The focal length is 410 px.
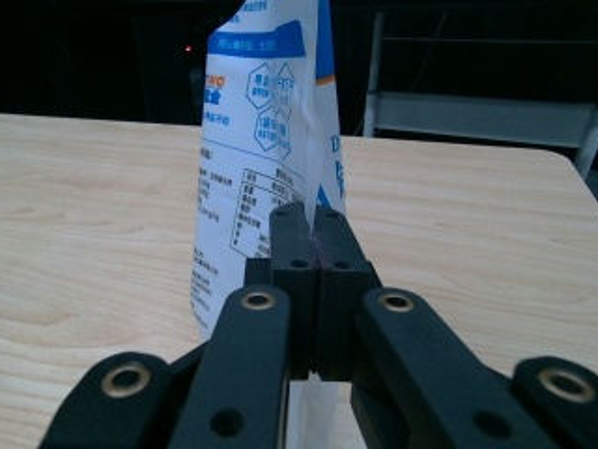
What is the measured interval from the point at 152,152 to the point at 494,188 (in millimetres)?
349

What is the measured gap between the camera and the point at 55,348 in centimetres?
21.2

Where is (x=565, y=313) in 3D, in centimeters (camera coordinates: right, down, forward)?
(14.5, 4.9, 23.2)

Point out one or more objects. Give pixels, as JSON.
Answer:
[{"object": "bag", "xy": [268, 141]}]

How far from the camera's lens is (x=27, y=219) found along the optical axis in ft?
1.08

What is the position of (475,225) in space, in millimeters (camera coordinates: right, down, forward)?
(130, 1, 310)

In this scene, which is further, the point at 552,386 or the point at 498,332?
the point at 498,332

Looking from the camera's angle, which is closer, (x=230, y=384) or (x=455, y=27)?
(x=230, y=384)

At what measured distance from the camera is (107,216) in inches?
13.06

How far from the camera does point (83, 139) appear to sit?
0.49 m

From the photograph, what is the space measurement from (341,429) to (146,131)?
0.45 metres

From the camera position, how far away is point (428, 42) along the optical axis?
4.910 ft

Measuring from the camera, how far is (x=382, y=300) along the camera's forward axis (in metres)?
0.07

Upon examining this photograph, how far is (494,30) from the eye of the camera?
140.9 centimetres

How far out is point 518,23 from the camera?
1.38m

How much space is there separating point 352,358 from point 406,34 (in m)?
1.62

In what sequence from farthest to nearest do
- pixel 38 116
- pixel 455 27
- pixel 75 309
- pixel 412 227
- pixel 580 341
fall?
1. pixel 455 27
2. pixel 38 116
3. pixel 412 227
4. pixel 75 309
5. pixel 580 341

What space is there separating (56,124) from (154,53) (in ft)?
3.41
